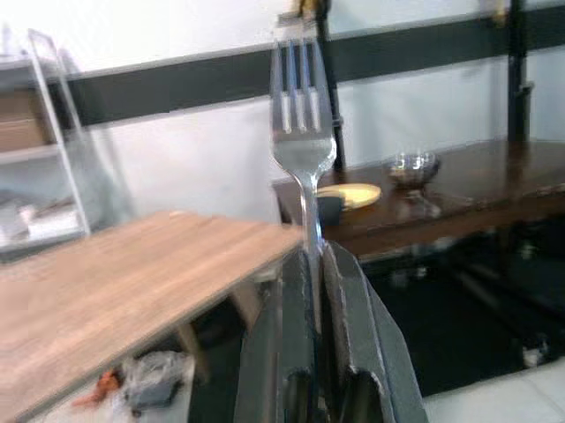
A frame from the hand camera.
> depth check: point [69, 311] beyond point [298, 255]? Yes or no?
yes
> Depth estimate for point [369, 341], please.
68 millimeters
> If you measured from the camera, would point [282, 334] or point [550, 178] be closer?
point [282, 334]
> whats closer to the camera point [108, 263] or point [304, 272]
point [304, 272]
